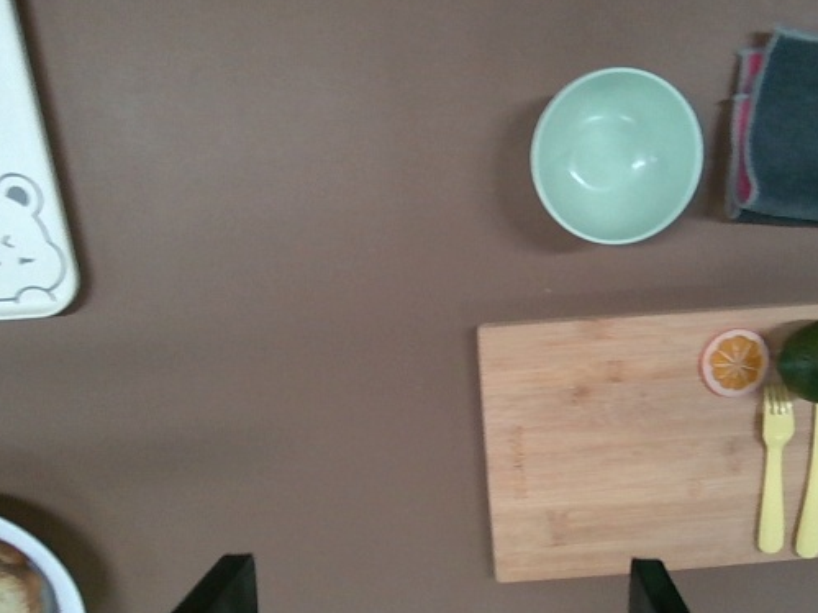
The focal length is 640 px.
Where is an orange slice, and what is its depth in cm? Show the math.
Location: (736, 361)
Edge pixels: (700, 363), (768, 363)
Size in the image = 768 - 700 = 68 px
Real size: about 5.6 cm
Depth = focal length * real size / size in the image = 640 * 5.6 / 68 = 52.7 cm
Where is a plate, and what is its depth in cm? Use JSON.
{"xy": [63, 602], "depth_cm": 55.1}
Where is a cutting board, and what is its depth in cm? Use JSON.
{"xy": [620, 463], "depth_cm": 54.7}
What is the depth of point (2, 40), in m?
0.461
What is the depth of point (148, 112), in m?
0.480
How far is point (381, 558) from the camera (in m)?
0.578
